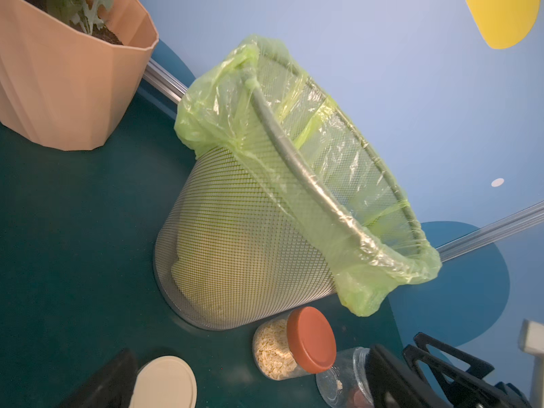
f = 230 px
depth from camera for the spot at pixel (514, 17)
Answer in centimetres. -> 43.0 cm
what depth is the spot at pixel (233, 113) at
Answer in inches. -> 6.5 in
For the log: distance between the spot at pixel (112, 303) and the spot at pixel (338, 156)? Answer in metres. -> 0.349 m
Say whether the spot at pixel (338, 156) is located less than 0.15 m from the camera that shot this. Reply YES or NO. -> NO
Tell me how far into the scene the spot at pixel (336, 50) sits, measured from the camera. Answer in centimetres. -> 45.8 cm
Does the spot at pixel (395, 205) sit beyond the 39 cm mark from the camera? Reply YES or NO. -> NO
